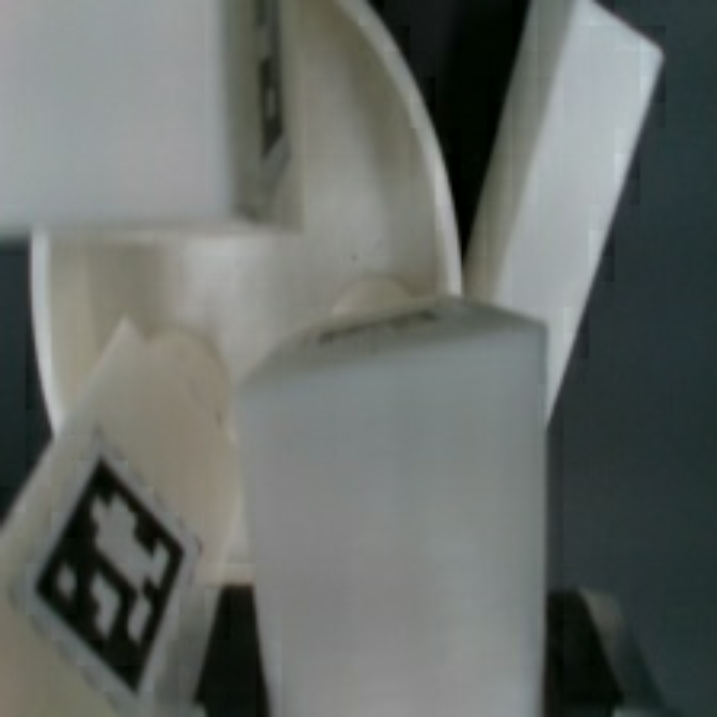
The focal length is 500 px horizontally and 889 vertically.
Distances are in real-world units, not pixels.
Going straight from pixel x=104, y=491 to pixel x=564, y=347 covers four inches.
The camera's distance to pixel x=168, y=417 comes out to five inches.
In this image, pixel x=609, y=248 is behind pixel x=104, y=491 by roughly two inches.
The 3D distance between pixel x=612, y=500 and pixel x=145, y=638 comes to six inches.
